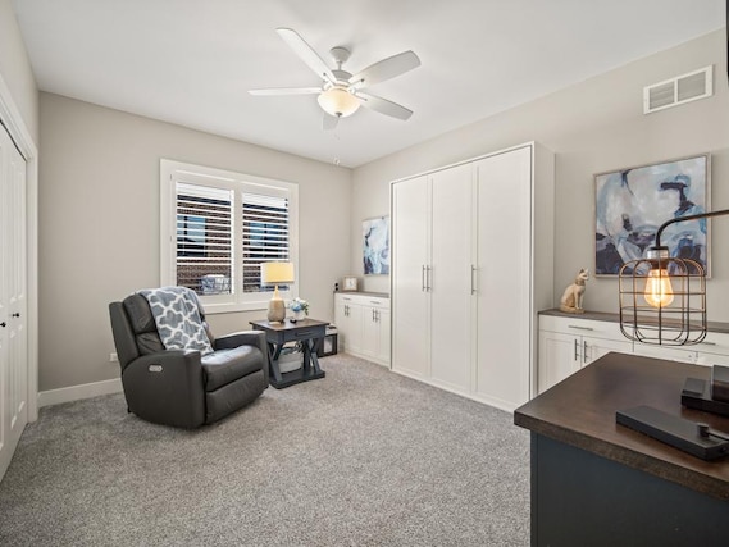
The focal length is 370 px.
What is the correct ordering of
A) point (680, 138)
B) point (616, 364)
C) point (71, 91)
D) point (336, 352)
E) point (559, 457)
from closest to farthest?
1. point (559, 457)
2. point (616, 364)
3. point (680, 138)
4. point (71, 91)
5. point (336, 352)

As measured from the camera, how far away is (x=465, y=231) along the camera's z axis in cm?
350

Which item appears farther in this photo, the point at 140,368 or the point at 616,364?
the point at 140,368

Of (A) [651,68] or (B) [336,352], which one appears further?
(B) [336,352]

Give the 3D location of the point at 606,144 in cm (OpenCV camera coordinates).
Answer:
(202, -108, 296)

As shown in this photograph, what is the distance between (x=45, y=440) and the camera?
2.75m

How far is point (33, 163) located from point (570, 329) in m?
4.55

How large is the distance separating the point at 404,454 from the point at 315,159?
4153 mm

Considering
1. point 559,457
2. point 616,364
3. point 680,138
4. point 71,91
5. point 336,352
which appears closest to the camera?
point 559,457

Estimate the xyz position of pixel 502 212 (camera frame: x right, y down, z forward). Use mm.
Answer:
(1234, -545, 3193)

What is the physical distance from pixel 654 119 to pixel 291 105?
3.10 meters

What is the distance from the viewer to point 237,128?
4.24m

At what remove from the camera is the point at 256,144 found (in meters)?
4.72

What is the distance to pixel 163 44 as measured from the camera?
2730mm

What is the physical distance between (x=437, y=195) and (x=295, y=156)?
233 cm

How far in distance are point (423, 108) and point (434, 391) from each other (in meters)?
2.85

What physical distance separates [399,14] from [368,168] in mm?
3143

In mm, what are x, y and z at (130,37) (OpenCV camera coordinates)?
(-1655, -1671, 2673)

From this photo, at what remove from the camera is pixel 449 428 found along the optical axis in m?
2.81

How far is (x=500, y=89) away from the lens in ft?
10.7

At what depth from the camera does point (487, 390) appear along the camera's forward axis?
3.31 m

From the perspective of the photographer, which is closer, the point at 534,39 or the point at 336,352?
the point at 534,39

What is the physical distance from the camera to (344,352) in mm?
5205
